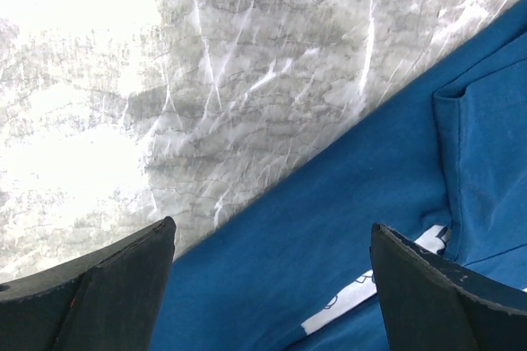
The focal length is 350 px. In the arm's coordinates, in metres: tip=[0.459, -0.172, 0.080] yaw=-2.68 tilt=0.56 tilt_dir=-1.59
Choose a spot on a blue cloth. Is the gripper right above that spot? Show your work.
Blue cloth: pixel (467, 153)
Going straight down, the gripper lands at: (246, 177)
Offset right in the image ≈ 0.130 m
Offset up in the image ≈ 0.012 m
Image right, in the arm's axes = (cos(yaw), sin(yaw)) = (cos(-2.68), sin(-2.68)) = (-0.895, -0.445)
Image up, in the arm's axes = (-sin(yaw), cos(yaw)) = (0.445, -0.895)
Move = offset right * image right + offset up * image up = 0.130 * (-0.895, -0.445) + 0.012 * (0.445, -0.895) = (-0.111, -0.069) m
Target = tip + move = (0.459, -0.172) + (-0.111, -0.069) = (0.348, -0.241) m
Length of the move = sqrt((-0.111)^2 + (-0.069)^2) = 0.131 m
Lined up (within 0.02 m)? 0.131 >= 0.02, so no
